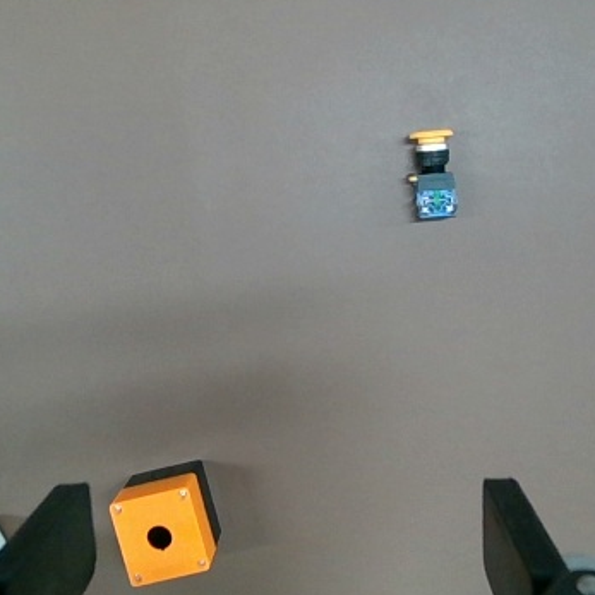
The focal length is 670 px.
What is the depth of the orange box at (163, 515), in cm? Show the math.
Physical size ≈ 9.8 cm
Edges: (153, 470), (178, 577)
Size in the image = sqrt((178 - 153)^2 + (577 - 470)^2) = 110 px
Depth = focal length * physical size / size in the image = 670 * 9.8 / 110 = 59.7 cm
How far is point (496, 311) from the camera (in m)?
0.616
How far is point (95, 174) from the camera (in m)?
0.610
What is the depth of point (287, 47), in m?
0.597
